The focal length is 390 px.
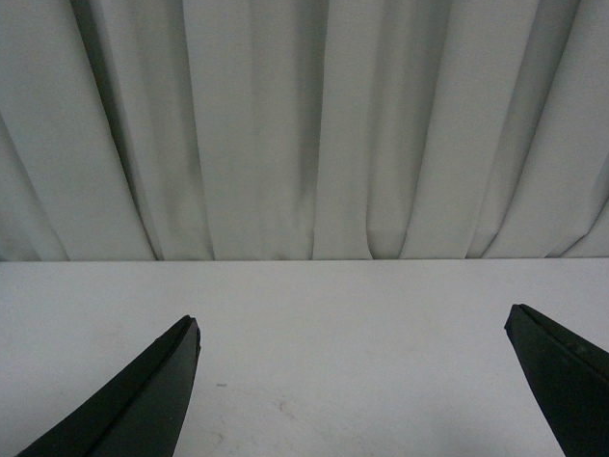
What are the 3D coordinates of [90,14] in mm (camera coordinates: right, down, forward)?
(-225, -224, 401)

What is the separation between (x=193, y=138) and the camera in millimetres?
462

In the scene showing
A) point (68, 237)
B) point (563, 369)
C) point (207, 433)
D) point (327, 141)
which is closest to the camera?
point (563, 369)

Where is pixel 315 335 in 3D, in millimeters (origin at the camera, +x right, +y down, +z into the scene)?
(13, 123, 442)

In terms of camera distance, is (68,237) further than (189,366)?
Yes

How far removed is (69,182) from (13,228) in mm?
139

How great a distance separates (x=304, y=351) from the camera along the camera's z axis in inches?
16.55

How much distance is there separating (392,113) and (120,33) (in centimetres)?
29.7

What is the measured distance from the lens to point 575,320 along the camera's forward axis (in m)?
0.452

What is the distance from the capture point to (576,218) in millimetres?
496

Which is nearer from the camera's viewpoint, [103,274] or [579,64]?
[579,64]

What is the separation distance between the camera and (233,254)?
556 millimetres

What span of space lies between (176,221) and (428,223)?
1.114 feet

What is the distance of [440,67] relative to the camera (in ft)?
1.282

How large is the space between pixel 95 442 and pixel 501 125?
0.460 metres

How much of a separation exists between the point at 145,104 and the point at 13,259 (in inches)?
13.81

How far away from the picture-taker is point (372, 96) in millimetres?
414

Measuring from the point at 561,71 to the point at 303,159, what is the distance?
0.947 ft

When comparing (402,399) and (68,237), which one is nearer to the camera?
(402,399)

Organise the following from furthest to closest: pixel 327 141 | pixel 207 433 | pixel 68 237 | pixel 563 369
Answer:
pixel 68 237
pixel 327 141
pixel 207 433
pixel 563 369

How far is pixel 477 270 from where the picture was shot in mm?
539

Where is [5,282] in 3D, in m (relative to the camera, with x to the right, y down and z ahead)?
(-0.415, 0.076, 0.528)

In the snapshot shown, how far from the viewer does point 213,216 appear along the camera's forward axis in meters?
0.511
